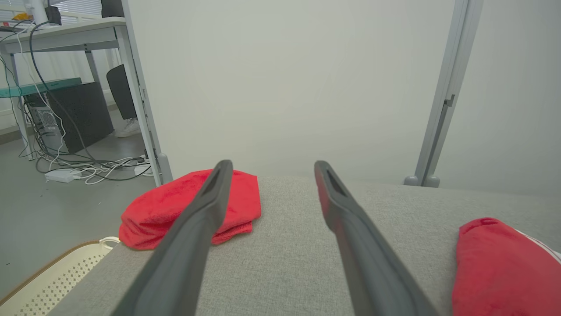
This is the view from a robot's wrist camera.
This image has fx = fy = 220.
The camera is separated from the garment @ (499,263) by 202mm.
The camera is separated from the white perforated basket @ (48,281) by 505mm.
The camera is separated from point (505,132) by 597mm.
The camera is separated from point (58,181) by 1189mm.
